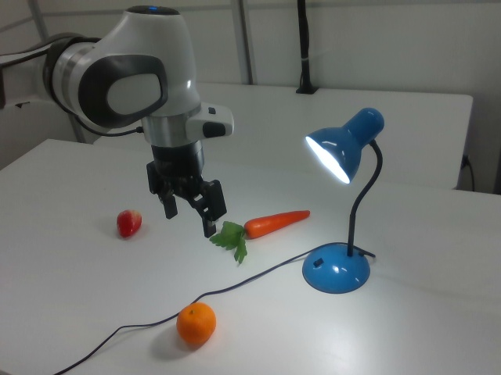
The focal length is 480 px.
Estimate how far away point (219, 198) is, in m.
0.713
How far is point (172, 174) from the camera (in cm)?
69.3
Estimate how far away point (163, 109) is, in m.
0.631
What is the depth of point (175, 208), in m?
0.814
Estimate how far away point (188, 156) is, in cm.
68.3
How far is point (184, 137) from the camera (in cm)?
65.8
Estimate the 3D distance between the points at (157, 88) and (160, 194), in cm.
24.0
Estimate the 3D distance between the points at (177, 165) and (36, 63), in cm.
22.3
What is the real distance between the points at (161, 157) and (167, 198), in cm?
12.5
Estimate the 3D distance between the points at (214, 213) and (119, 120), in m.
0.210
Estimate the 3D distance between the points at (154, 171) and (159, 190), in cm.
3.8
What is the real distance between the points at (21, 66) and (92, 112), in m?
0.121
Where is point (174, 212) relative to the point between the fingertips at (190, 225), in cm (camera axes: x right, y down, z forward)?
-3.0, -2.1, 2.5
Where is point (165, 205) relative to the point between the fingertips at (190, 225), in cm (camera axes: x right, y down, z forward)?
-4.2, -3.2, 0.2
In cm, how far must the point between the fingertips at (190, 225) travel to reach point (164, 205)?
5.4
